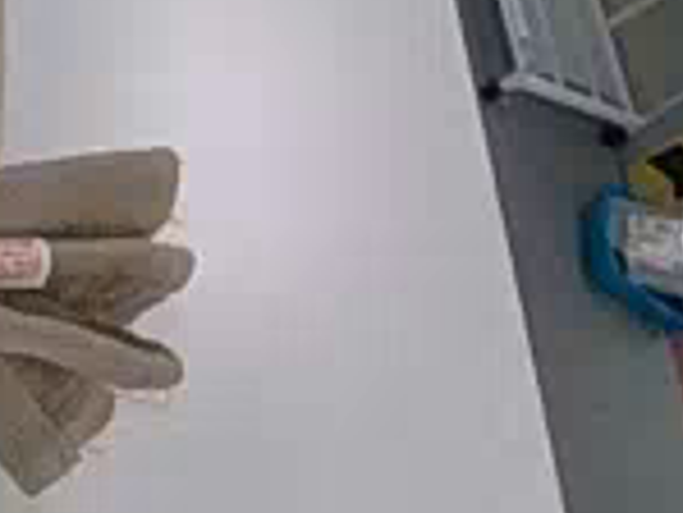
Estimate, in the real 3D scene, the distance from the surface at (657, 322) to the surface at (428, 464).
1823 mm

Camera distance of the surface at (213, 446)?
351 mm

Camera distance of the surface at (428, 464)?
412 mm

